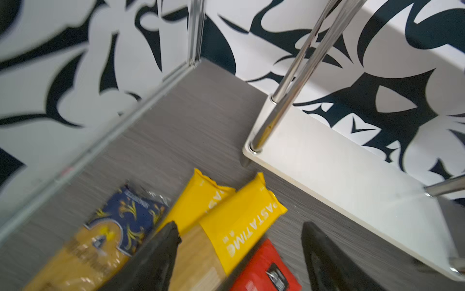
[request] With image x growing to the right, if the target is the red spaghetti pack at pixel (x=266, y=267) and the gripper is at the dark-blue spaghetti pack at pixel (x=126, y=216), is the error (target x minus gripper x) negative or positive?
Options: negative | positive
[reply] positive
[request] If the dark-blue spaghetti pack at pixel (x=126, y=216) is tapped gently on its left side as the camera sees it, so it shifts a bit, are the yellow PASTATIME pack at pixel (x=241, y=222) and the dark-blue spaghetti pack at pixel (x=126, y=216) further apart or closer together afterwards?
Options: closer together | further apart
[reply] closer together
